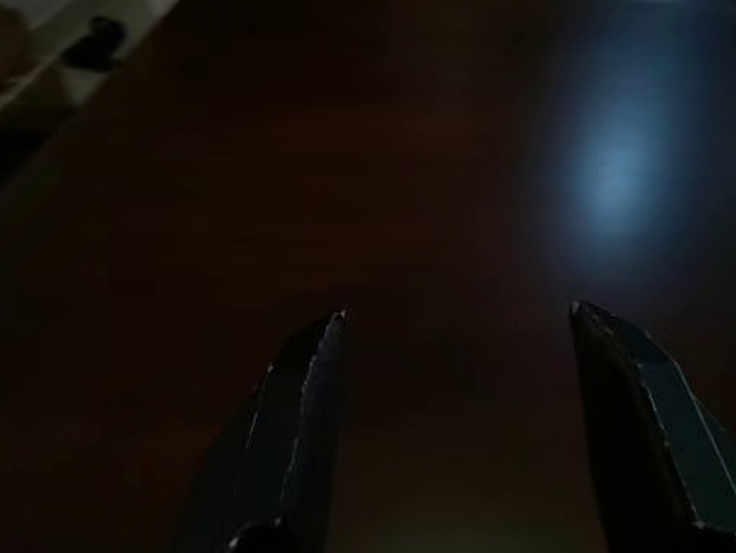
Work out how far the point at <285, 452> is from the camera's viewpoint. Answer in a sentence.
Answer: By my estimate, the point at <285, 452> is 75 millimeters from the camera.
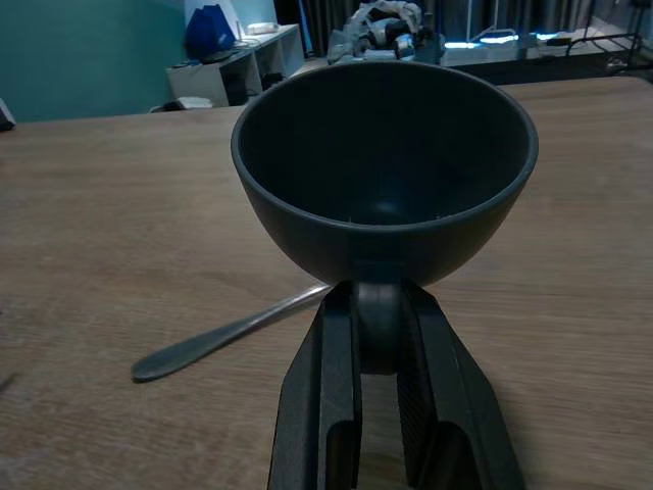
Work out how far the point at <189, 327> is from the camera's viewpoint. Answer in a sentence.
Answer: By my estimate, the point at <189, 327> is 237 millimeters from the camera.
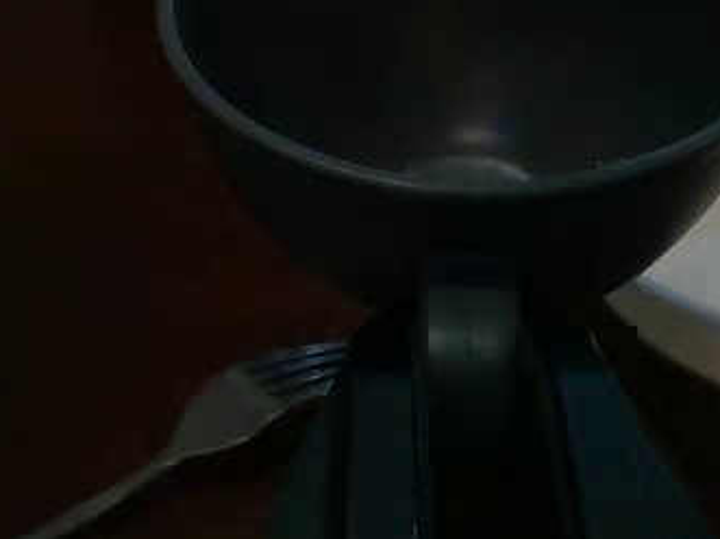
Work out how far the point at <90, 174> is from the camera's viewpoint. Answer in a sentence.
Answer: By my estimate, the point at <90, 174> is 318 millimeters from the camera.
